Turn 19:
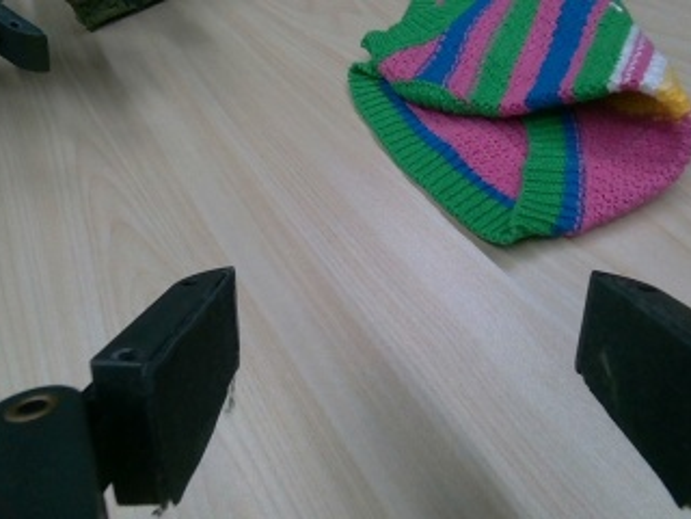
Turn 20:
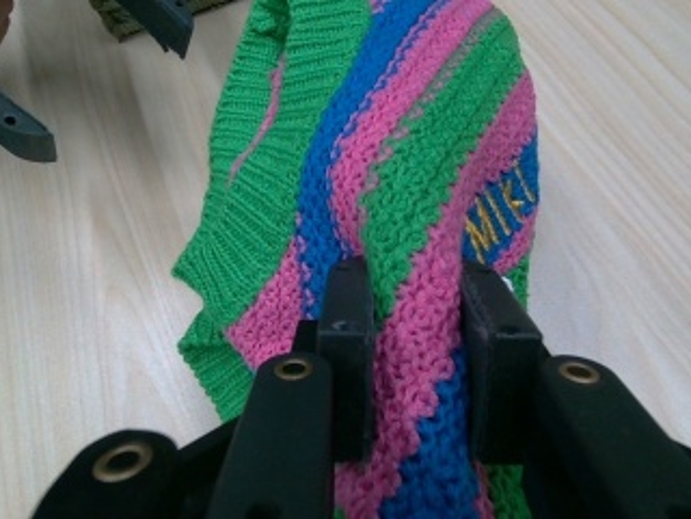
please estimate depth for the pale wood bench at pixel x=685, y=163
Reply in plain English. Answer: From the viewpoint of this photo, the pale wood bench at pixel x=685, y=163 is 21.3 centimeters away.
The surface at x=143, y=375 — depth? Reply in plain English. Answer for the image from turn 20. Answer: The surface at x=143, y=375 lies at roughly 19.9 centimeters from the camera.
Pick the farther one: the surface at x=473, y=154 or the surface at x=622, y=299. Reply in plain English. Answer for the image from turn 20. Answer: Of the surface at x=473, y=154 and the surface at x=622, y=299, the camera is farther from the surface at x=622, y=299.
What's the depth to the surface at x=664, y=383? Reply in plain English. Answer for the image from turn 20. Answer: Seen from the camera, the surface at x=664, y=383 lies at a depth of 17.2 centimeters.
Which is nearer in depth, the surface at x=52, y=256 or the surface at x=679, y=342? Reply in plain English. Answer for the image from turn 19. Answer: The surface at x=52, y=256 and the surface at x=679, y=342 differ in depth, and the closer of them is the surface at x=679, y=342.
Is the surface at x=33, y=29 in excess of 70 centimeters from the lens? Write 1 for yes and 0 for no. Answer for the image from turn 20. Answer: 0
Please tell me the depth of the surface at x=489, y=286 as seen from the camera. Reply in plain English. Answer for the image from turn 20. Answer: The camera sees the surface at x=489, y=286 at a depth of 8.7 centimeters.
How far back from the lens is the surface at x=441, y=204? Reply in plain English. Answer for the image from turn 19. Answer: Relative to the camera, the surface at x=441, y=204 sits at a depth of 20.0 centimeters.
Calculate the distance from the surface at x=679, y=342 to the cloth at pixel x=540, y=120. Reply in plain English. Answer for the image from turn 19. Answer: The surface at x=679, y=342 and the cloth at pixel x=540, y=120 sit about 16.6 centimeters from each other.
